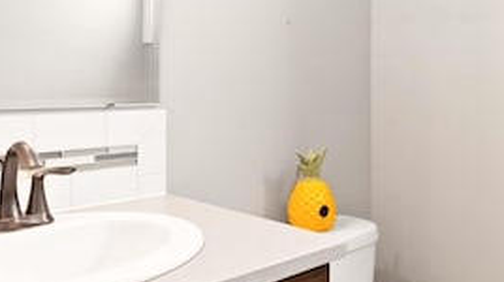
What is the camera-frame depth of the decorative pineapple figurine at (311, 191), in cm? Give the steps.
Opposite edges: (311, 150), (311, 231)
Real size across the view: about 21.1 cm
Apparent size = 231 - 150 = 81 px
Focal length: about 570 px
Distance from the camera = focal length * real size / apparent size = 570 * 21.1 / 81 = 148.5 cm
